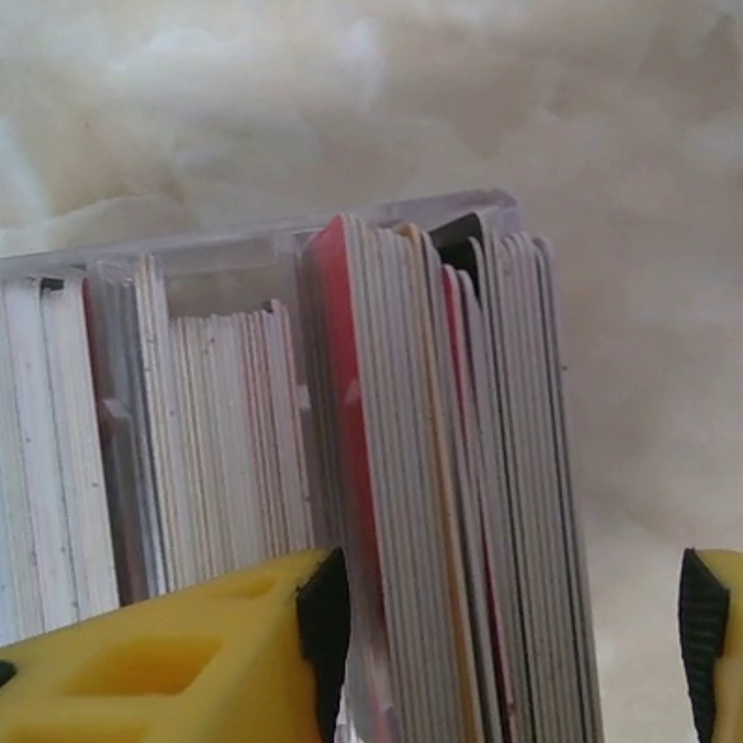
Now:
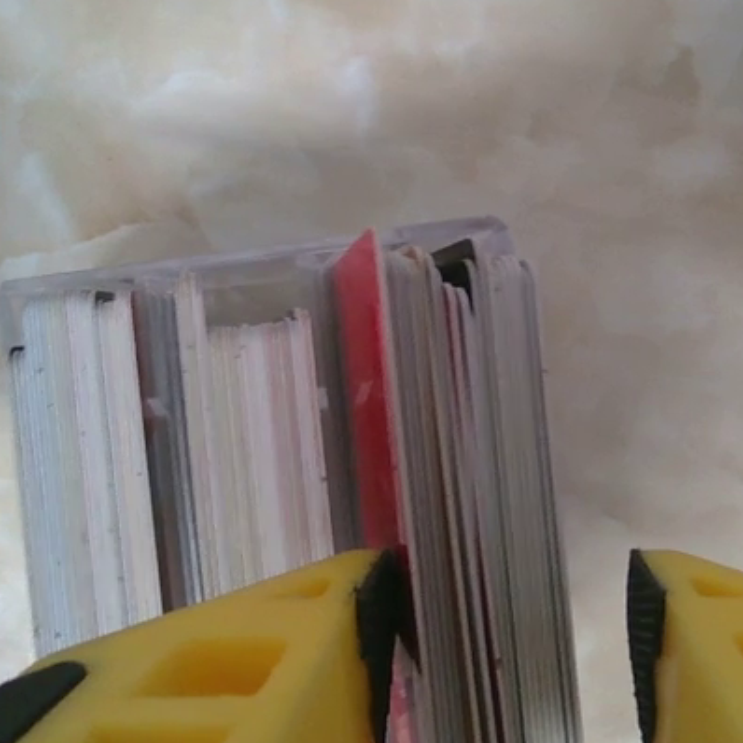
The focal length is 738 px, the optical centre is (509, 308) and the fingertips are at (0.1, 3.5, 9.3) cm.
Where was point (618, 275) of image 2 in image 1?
[647, 261]
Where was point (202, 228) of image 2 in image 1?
[190, 204]
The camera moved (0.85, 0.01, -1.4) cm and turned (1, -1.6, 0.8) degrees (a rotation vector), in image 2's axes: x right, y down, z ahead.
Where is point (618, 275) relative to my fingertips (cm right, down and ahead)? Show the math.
Same point in image 1: (647, 261)
Lens distortion: small
With the camera's turn undone = (647, 261) rotated by (-1, 1.6, -0.8) degrees = (668, 272)
Shift in x = 668 - 618 = 50 px
Pixels from centre = 668 - 509 = 159 px
Depth = (focal length · move right - pixels from centre · move ahead) / shift = (738 · 0.85 - 159 · (-1.4)) / 50 = (627.3 - (-222.6)) / 50 = 849.9 / 50 = 17.0 cm
Right of the camera = (x - centre x) · depth / focal length = (618 - 509) · 17.0 / 738 = 2.5 cm
Down from the camera = (y - centre y) · depth / focal length = (275 - 308) · 17.0 / 738 = -0.8 cm
Offset = (right, down, depth) - fingertips = (2.5, -0.8, 17.0) - (0.1, 3.5, 9.3) = (2.4, -4.3, 7.7) cm
Between the fingers? no
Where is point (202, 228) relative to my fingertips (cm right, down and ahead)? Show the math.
Same point in image 1: (190, 204)
Lens distortion: small
With the camera's turn undone = (190, 204) rotated by (-1, 1.6, -0.8) degrees = (214, 222)
Shift in x = 214 - 202 = 12 px
Pixels from centre = 214 - 509 = -295 px
Depth = (focal length · move right - pixels from centre · move ahead) / shift = (738 · 0.85 - (-295) · (-1.4)) / 12 = (627.3 - 413) / 12 = 214.3 / 12 = 17.9 cm
Right of the camera = (x - centre x) · depth / focal length = (202 - 509) · 17.9 / 738 = -7.4 cm
Down from the camera = (y - centre y) · depth / focal length = (228 - 308) · 17.9 / 738 = -1.9 cm
Offset = (right, down, depth) - fingertips = (-7.4, -1.9, 17.9) - (0.1, 3.5, 9.3) = (-7.5, -5.4, 8.6) cm
Between the fingers? no
